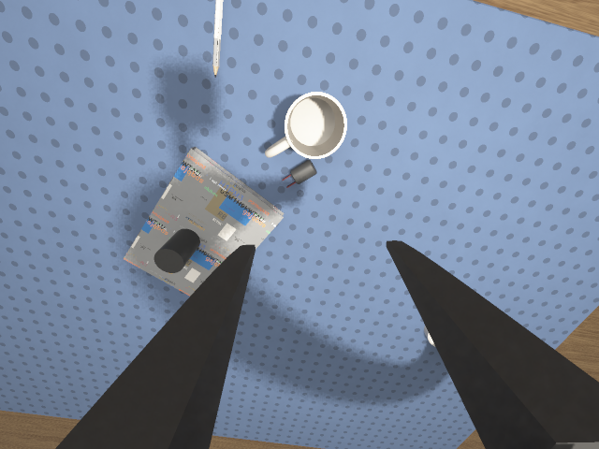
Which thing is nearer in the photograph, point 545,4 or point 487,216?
point 487,216

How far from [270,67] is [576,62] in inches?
14.81

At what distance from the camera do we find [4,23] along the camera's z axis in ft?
0.95

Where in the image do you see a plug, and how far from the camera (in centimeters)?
(301,172), 34.3 centimeters

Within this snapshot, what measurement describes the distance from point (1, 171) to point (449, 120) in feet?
2.15

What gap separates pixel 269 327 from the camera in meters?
0.51

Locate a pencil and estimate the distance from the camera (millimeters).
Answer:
[217,36], 286 millimeters

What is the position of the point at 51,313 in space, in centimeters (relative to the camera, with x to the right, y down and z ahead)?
(-50.3, 18.1, 49.3)

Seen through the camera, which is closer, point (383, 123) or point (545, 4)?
point (383, 123)

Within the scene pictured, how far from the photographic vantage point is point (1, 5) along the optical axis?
0.28m

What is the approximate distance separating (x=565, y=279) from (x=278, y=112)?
58.2 cm

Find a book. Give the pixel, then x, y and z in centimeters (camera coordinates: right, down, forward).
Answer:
(206, 213), at (-14.4, -1.7, 37.6)

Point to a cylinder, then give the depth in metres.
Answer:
(177, 251), 0.338 metres

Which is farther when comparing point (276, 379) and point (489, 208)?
point (276, 379)

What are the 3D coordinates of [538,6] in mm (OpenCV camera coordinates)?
(771, -705, 786)

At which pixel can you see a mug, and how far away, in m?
(313, 126), 0.331 m

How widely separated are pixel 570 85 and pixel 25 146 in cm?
74.3

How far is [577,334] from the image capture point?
1.43 metres

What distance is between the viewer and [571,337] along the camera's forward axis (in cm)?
144.1

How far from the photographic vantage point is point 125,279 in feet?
1.49

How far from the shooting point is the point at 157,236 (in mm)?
394

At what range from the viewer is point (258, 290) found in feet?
1.51
